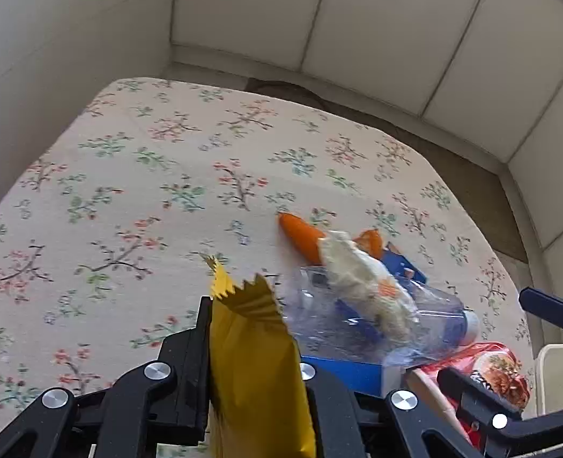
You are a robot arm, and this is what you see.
Estimate the distance that separates the floral-cloth table at column 104, row 209 and the yellow foil snack wrapper at column 259, row 413. Round it. Use a full sentence.
In the real scene, the floral-cloth table at column 104, row 209 and the yellow foil snack wrapper at column 259, row 413 are separated by 25 cm, point to point.
hey which is further back, the floral-cloth table at column 104, row 209 or the yellow foil snack wrapper at column 259, row 413
Use a full sentence.
From the camera's viewpoint, the farther of the floral-cloth table at column 104, row 209 and the yellow foil snack wrapper at column 259, row 413 is the floral-cloth table.
depth check: the spot at column 176, row 396 beyond the spot at column 299, row 13? True or false?
False.
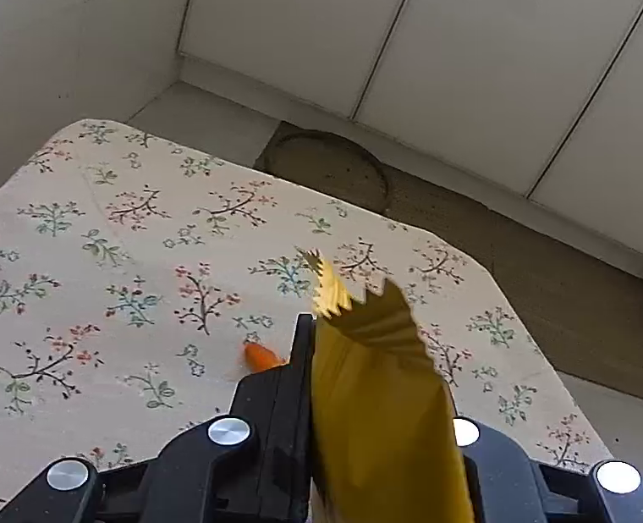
Estimate the distance that separates the yellow snack wrapper at column 390, row 481 and the table at column 26, row 328. Round it. Use a full sentence.
In the real scene, the yellow snack wrapper at column 390, row 481 and the table at column 26, row 328 are separated by 33 cm, point to point.
hey which is further back, the yellow snack wrapper at column 390, row 481 or the spot at column 511, row 318
Use a full sentence.
From the camera's viewpoint, the farther of the yellow snack wrapper at column 390, row 481 and the spot at column 511, row 318 is the spot at column 511, row 318.
depth check: the table at column 26, row 328 beyond the spot at column 155, row 287? True or false?
False.
